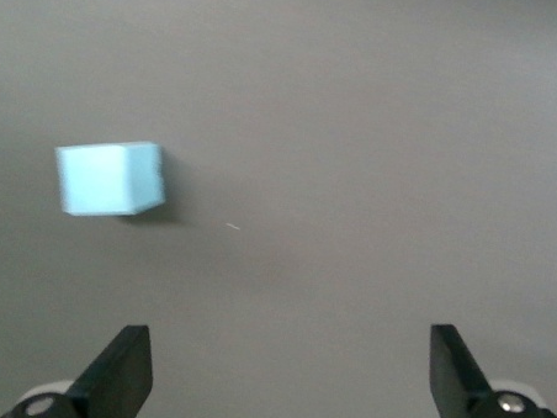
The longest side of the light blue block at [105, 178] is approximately 8.7cm.
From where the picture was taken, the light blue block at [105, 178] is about 40.6cm away.
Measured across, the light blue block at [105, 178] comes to 6.0cm.
